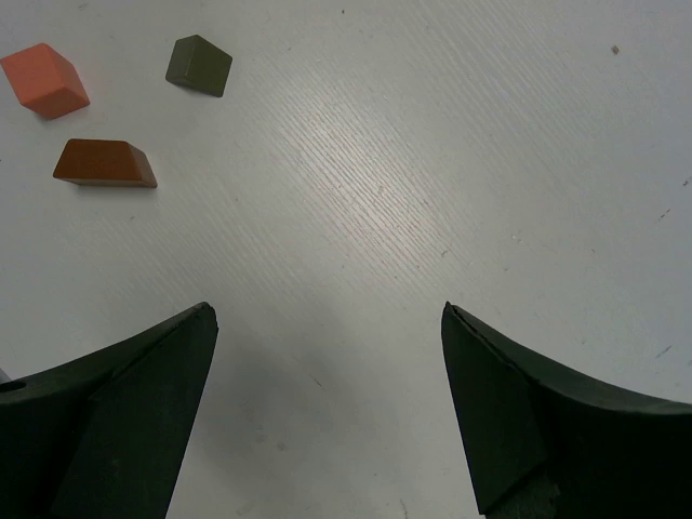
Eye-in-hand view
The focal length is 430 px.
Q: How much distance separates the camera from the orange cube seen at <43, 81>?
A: 25.4 cm
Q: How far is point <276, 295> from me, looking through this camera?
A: 29.8 cm
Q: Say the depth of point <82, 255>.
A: 28.8 cm
